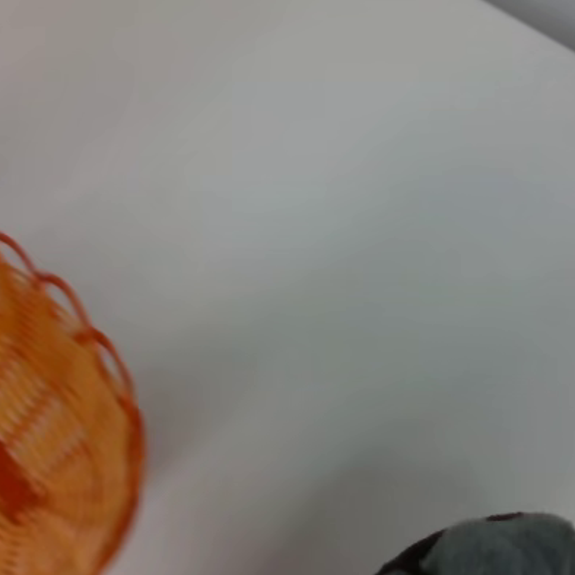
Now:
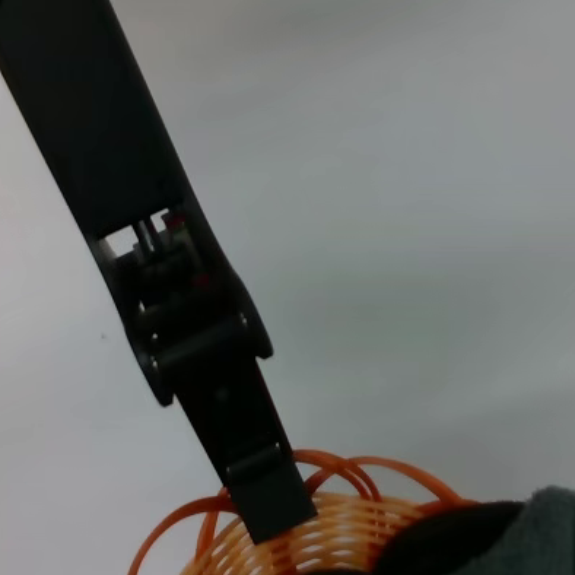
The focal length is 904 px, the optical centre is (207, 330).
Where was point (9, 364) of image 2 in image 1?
out of view
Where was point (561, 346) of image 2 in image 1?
[122, 152]
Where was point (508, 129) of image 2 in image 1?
[40, 10]
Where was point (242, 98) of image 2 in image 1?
out of view
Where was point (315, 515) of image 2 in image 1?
out of view
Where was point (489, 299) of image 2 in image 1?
[63, 139]
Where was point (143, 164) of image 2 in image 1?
out of view
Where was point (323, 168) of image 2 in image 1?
out of view
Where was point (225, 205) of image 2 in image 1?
out of view
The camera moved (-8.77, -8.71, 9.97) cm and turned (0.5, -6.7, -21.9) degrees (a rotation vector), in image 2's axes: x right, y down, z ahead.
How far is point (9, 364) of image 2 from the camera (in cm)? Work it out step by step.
In image 1: out of view, so can't triangulate
Depth ~ 35.9 cm
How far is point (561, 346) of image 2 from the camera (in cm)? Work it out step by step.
In image 1: (122, 152)
Lens distortion: small
Without the rotation = (122, 152) rotated by (-0.5, 6.7, 21.9) degrees = (296, 161)
Shift in x = 296 - 561 = -265 px
Pixels from centre = 296 - 207 = 89 px
Depth = (focal length * move right - pixels from centre * move ahead) / shift = (904 * (-8.77) - 89 * 9.97) / (-265) = (-7928.08 - 887.33) / (-265) = -8815.41 / (-265) = 33.3 cm
